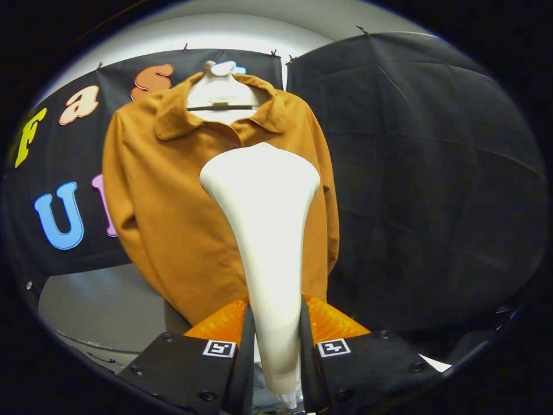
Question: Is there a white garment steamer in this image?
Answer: Yes

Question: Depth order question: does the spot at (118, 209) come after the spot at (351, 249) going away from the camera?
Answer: No

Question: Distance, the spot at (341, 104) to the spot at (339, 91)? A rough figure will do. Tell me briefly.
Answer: Approximately 9 centimeters.

